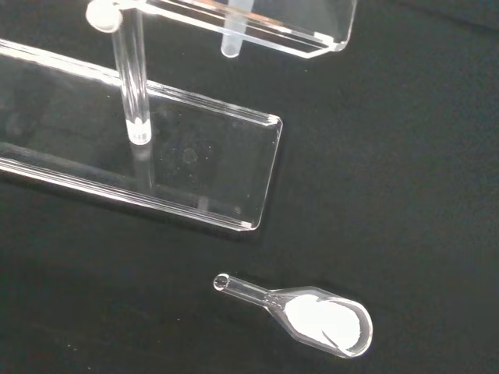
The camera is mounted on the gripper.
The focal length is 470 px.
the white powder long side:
5.1cm
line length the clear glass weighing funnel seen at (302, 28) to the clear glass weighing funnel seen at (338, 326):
20.5cm
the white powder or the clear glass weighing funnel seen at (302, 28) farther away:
the white powder
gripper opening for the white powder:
2.6cm
